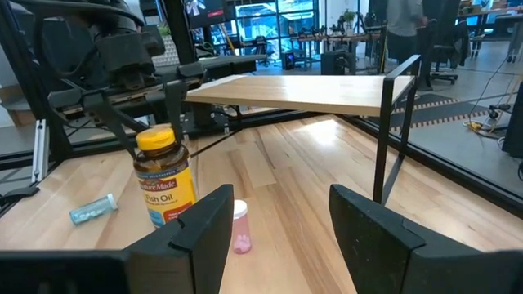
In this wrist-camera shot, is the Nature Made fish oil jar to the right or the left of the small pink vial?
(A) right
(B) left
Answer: B
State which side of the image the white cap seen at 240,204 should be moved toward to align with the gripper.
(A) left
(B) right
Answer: B
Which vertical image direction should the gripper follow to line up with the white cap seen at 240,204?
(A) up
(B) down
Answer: B
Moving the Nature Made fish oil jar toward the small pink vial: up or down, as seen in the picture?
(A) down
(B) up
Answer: A
